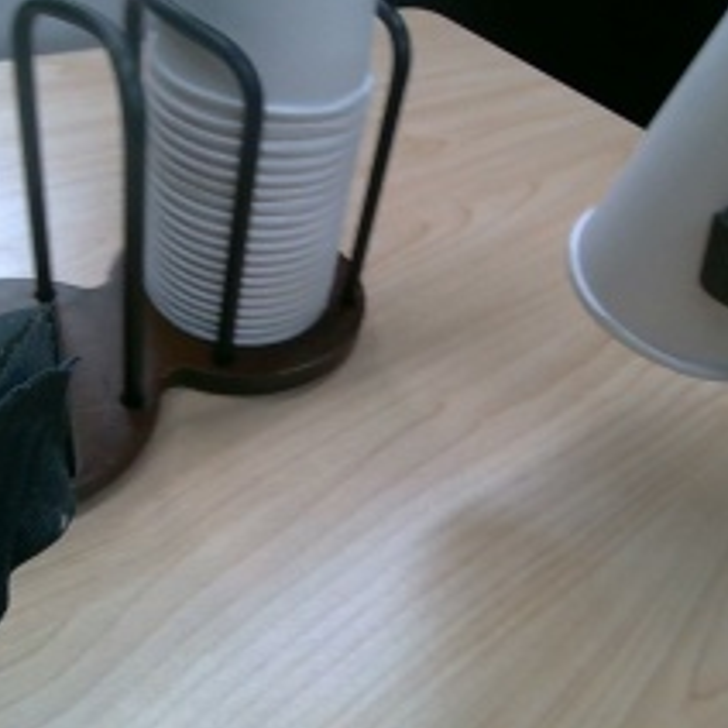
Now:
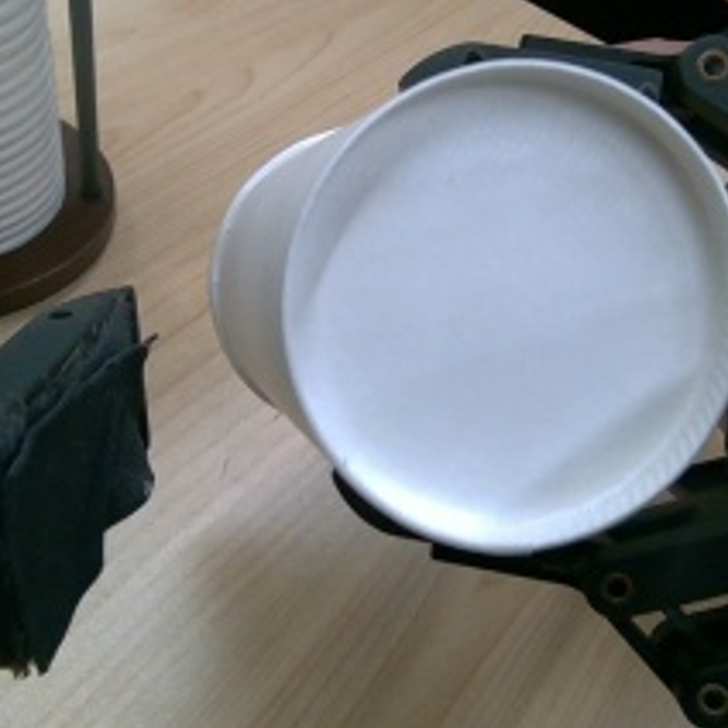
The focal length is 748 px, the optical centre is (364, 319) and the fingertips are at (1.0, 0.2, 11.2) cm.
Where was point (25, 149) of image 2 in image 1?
[319, 259]
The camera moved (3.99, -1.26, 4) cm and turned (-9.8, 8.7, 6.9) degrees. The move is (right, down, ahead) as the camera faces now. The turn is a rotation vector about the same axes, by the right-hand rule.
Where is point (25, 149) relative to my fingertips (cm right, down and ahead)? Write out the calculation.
In image 1: (319, 259)
Lens distortion: small
Without the rotation = (319, 259) rotated by (9.8, -8.7, -6.9) degrees = (185, 138)
Disparity in x = 185 - 25 = 160 px
Pixels from centre = 185 - 364 = -179 px
Depth = (focal length × move right - pixels from centre × move ahead) / disparity = (748 × 3.99 - (-179) × 4) / 160 = (2984.52 - (-716)) / 160 = 3700.52 / 160 = 23.1 cm
Right of the camera = (x - centre x) × depth / focal length = (25 - 364) × 23.1 / 748 = -10.5 cm
Down from the camera = (y - centre y) × depth / focal length = (149 - 319) × 23.1 / 748 = -5.3 cm
From the fingertips = (right, down, depth) - fingertips = (-10.5, -5.3, 23.1) - (1.0, 0.2, 11.2) = (-11.5, -5.5, 11.9) cm
Between the fingers? no
